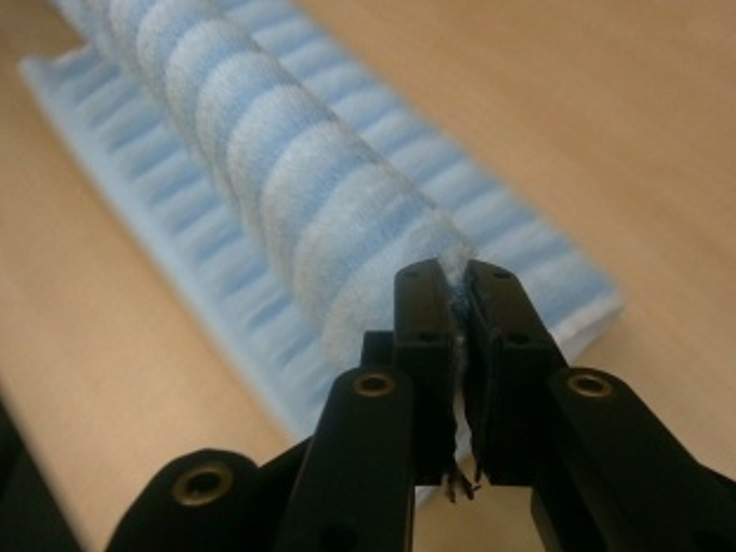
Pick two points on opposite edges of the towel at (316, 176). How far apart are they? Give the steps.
Real size ~ 12.9 cm
Endpoints: (189, 304), (396, 97)
Size in the image = sqrt((396 - 189)**2 + (304 - 97)**2) = 293 px
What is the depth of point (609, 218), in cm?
21.3
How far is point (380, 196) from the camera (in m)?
0.134
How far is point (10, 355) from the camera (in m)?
0.191
